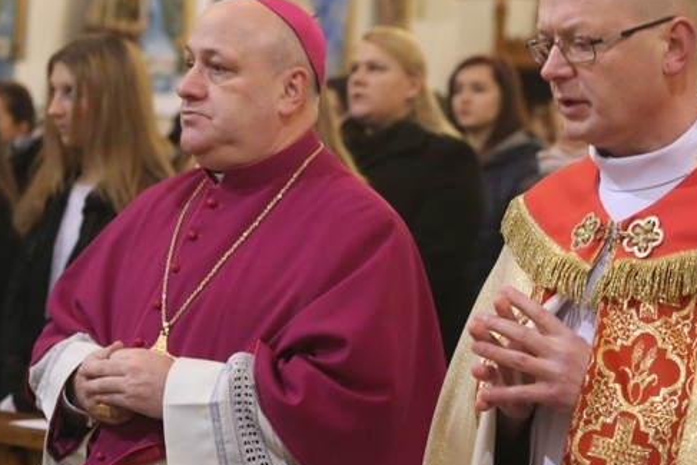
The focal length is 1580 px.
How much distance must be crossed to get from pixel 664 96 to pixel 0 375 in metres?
3.06

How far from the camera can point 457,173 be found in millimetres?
5750

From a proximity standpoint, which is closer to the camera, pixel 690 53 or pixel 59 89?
pixel 690 53

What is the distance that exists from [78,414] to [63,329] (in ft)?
1.00

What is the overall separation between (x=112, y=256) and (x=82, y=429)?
47 centimetres

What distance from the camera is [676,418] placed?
2.77 meters

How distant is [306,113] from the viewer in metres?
3.83

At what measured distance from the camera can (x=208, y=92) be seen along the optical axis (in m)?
3.65

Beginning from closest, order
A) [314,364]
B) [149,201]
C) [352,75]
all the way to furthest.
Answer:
[314,364] → [149,201] → [352,75]

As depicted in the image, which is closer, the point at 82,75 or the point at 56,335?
the point at 56,335

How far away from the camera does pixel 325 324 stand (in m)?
3.45

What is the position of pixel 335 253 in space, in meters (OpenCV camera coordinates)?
(-0.03, 0.05, 3.57)

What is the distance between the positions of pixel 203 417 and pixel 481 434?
2.39 feet

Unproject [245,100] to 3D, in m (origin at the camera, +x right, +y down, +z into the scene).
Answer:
(-0.24, -0.31, 3.67)

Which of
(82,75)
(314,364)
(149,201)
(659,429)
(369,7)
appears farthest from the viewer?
(369,7)

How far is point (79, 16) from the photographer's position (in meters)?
13.1

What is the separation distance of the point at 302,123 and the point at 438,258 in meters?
1.86

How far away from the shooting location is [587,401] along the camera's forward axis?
2.82m

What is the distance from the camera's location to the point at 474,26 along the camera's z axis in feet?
59.0

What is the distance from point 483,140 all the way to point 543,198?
11.7 ft

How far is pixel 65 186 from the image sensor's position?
17.4 feet

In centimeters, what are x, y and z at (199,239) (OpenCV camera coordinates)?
(-36, 2, 383)

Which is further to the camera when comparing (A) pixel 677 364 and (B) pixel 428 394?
(B) pixel 428 394
